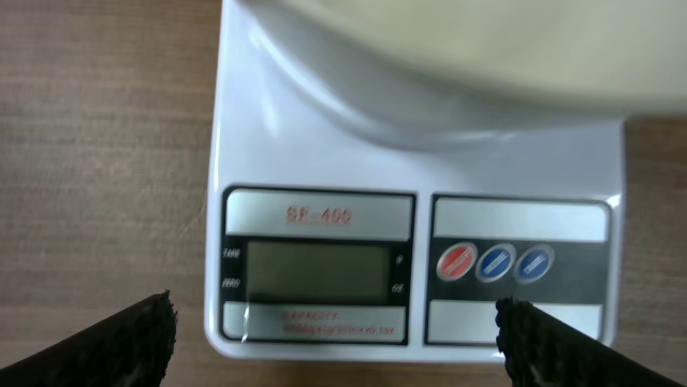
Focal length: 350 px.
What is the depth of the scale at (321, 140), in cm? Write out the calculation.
Real span ≈ 15.2 cm
Edge pixels: (208, 177), (623, 204)
Apparent span = sqrt((623 - 208)^2 + (204 - 177)^2) = 416 px
Distance from the camera = focal length * real span / apparent span = 350 * 15.2 / 416 = 12.8 cm
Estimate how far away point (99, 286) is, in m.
0.14
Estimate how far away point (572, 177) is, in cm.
12.7
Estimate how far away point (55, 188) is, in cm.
14.0
